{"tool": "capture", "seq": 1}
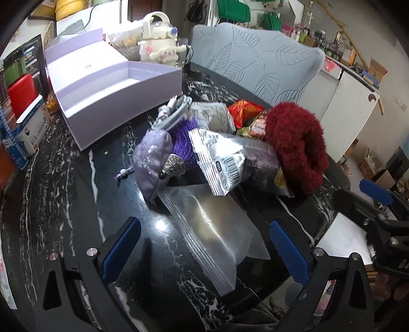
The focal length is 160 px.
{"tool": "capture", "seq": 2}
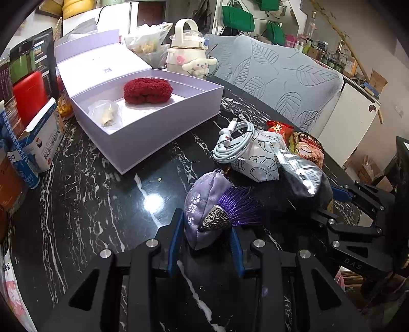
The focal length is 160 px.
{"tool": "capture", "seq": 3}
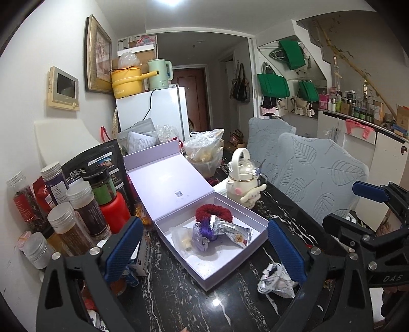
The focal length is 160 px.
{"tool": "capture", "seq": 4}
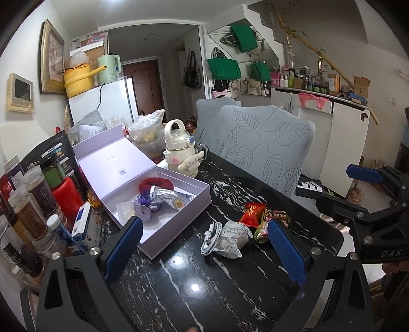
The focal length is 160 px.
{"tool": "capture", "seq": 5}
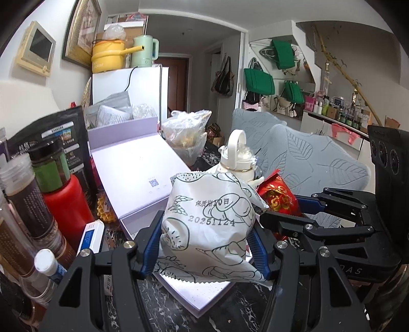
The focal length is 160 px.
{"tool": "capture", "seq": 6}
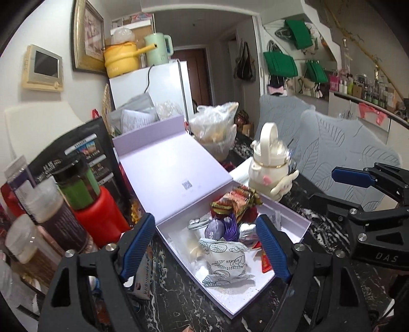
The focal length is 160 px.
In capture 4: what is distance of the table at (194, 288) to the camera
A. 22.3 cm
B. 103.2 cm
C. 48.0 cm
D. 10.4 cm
A
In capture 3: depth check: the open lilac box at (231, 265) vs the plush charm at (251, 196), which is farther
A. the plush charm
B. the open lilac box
A
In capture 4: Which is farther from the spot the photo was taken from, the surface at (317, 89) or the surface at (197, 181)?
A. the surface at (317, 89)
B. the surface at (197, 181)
A
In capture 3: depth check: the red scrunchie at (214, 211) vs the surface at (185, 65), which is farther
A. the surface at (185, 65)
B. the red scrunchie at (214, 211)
A
